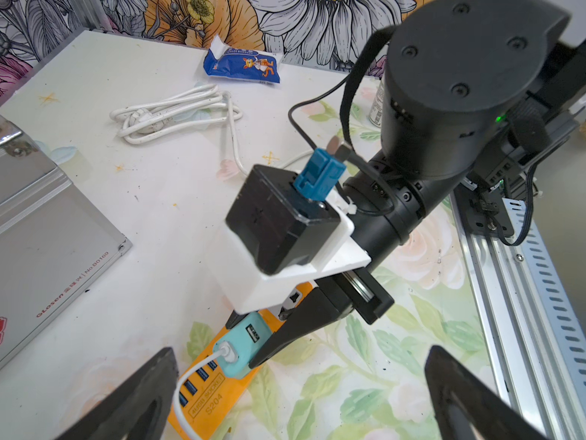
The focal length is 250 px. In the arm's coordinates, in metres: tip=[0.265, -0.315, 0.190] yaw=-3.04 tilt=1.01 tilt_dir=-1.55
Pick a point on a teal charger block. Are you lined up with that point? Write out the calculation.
Teal charger block: at (250, 333)
Where the gripper would land if lowered straight down: (282, 374)
Offset right in the image ≈ -0.028 m
Offset up in the image ≈ 0.022 m
Image right, in the arm's axes = (cos(yaw), sin(yaw)) = (cos(-3.04), sin(-3.04)) = (-0.995, -0.101)
Image up, in the arm's axes = (-sin(yaw), cos(yaw)) = (0.101, -0.995)
Move = offset right · image right + offset up · image up = -0.028 · (-0.995, -0.101) + 0.022 · (0.101, -0.995) = (0.030, -0.019) m
Goal = tip + move = (0.265, -0.315) + (0.030, -0.019) = (0.295, -0.334) m
Distance to move = √(0.030² + (-0.019)²) = 0.036 m
Lined up (within 0.02 m)? 0.036 ≥ 0.02, so no
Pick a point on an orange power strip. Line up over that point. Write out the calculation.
Orange power strip: at (210, 391)
Where the gripper would land if lowered straight down: (282, 374)
Offset right in the image ≈ -0.062 m
Offset up in the image ≈ -0.012 m
Image right, in the arm's axes = (cos(yaw), sin(yaw)) = (cos(-3.04), sin(-3.04)) = (-0.995, -0.101)
Image up, in the arm's axes = (-sin(yaw), cos(yaw)) = (0.101, -0.995)
Move = offset right · image right + offset up · image up = -0.062 · (-0.995, -0.101) + (-0.012) · (0.101, -0.995) = (0.060, 0.018) m
Goal = tip + move = (0.265, -0.315) + (0.060, 0.018) = (0.325, -0.297) m
Distance to move = √(0.060² + 0.018²) = 0.063 m
Lined up before the move (within 0.02 m)? 0.063 ≥ 0.02, so no
